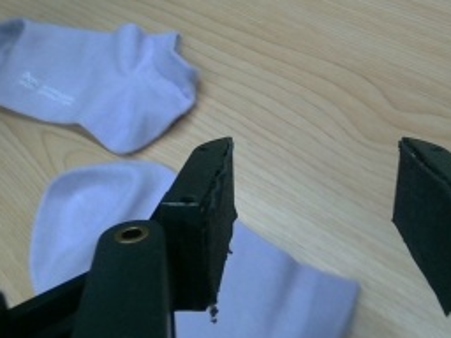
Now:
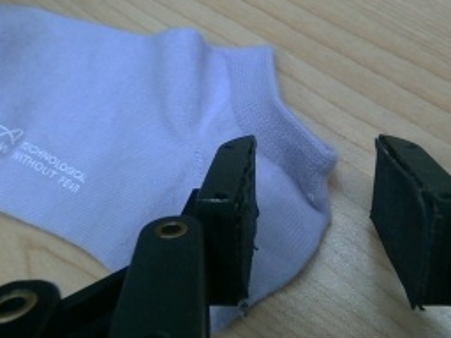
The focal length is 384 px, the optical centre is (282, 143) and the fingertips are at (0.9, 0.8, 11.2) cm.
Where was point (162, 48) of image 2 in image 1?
[117, 36]
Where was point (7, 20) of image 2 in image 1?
[35, 28]
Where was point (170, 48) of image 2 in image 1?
[121, 35]
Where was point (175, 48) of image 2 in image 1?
[123, 34]
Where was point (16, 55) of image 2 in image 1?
[39, 45]
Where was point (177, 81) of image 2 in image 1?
[124, 49]
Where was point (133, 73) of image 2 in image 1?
[103, 51]
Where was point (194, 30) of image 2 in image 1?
[135, 25]
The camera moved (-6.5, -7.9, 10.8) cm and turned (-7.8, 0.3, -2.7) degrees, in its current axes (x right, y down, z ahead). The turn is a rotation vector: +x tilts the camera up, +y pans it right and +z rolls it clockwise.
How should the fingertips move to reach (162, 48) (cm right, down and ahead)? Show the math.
Same point in image 1: (117, 36)
Lens distortion: small
With the camera's turn undone = (117, 36) rotated by (7.8, -0.3, 2.7) degrees = (113, -32)
Disparity in y = -32 − 48 = -80 px
Pixels from centre = -32 − 143 = -175 px
Depth = (focal length × move down − pixels from centre × move ahead) / disparity = (384 × (-7.9) − (-175) × 10.8) / (-80) = (-3033.6 − (-1890)) / (-80) = -1143.6 / (-80) = 14.3 cm
Right of the camera = (x − centre x) × depth / focal length = (162 − 282) × 14.3 / 384 = -4.5 cm
Down from the camera = (y − centre y) × depth / focal length = (48 − 143) × 14.3 / 384 = -3.5 cm
From the fingertips = (right, down, depth) − fingertips = (-4.5, -3.5, 14.3) − (0.9, 0.8, 11.2) = (-5.4, -4.3, 3.1) cm
Is that point where the fingertips would close? no
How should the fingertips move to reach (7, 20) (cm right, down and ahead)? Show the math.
Same point in image 1: (35, 28)
Lens distortion: small
With the camera's turn undone = (35, 28) rotated by (7.8, -0.3, 2.7) degrees = (26, -45)
Disparity in y = -45 − 20 = -65 px
Pixels from centre = -45 − 143 = -188 px
Depth = (focal length × move down − pixels from centre × move ahead) / disparity = (384 × (-7.9) − (-188) × 10.8) / (-65) = (-3033.6 − (-2030.4)) / (-65) = -1003.2 / (-65) = 15.4 cm
Right of the camera = (x − centre x) × depth / focal length = (7 − 282) × 15.4 / 384 = -11.0 cm
Down from the camera = (y − centre y) × depth / focal length = (20 − 143) × 15.4 / 384 = -4.9 cm
From the fingertips = (right, down, depth) − fingertips = (-11.0, -4.9, 15.4) − (0.9, 0.8, 11.2) = (-11.9, -5.7, 4.2) cm
Is that point where the fingertips would close? no
